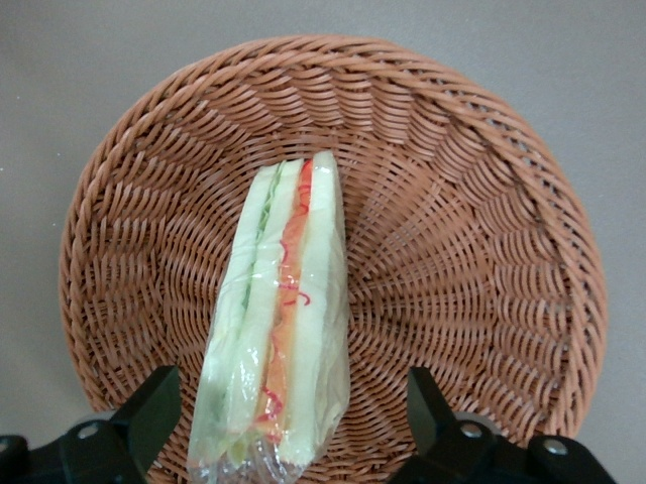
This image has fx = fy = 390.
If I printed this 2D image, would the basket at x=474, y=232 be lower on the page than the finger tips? no
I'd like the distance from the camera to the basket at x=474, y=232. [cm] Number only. 22
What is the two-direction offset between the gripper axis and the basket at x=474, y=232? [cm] 10 to the right, 5 up
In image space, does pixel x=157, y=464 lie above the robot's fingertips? no
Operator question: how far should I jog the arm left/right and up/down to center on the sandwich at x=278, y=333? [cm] 1 to the left, 2 up
